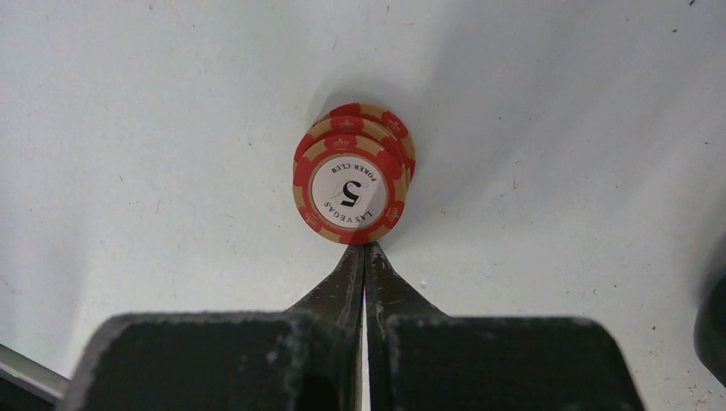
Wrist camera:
camera to point 597,283 distance pls
Answer in m. Answer: I'd estimate 0.138 m.
Camera distance of point 51,354? Answer in m. Answer: It's 0.205 m away.
How far off is point 343,205 from whoever took this picture? Answer in m. Answer: It's 0.128 m away.
point 426,57 vs point 39,366, which is further away Answer: Point 39,366 lies farther out.
Under 0.2 m from the camera, point 681,28? Answer: yes
